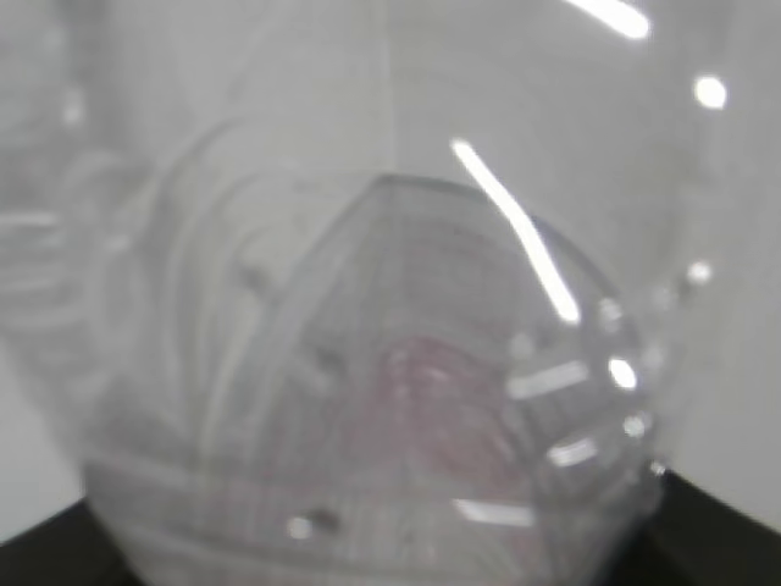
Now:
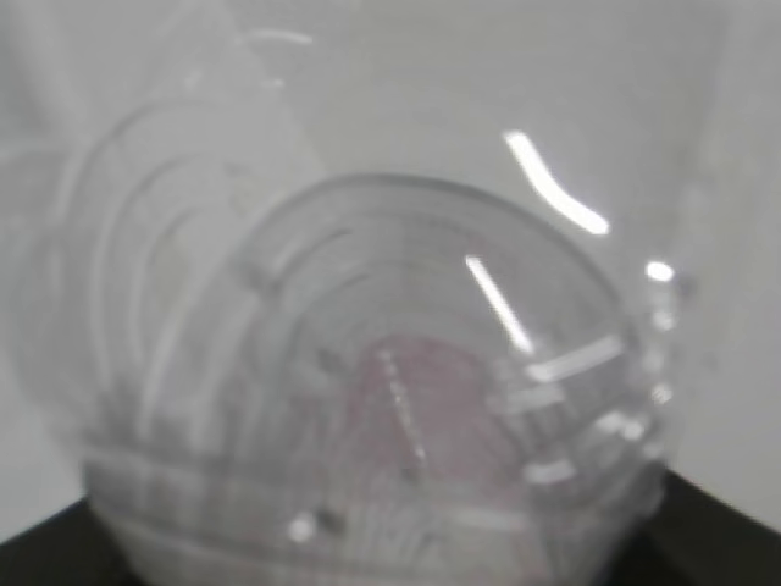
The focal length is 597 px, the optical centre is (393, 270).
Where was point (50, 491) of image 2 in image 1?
out of view
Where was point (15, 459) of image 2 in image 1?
out of view
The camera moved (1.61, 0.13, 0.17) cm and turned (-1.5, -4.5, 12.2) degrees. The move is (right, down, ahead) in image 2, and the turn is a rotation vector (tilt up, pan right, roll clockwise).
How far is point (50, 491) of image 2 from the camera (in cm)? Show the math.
Same point in image 1: out of view, so can't triangulate
Depth: about 30.8 cm
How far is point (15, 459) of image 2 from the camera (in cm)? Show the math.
Same point in image 1: out of view, so can't triangulate
Depth: about 29.0 cm
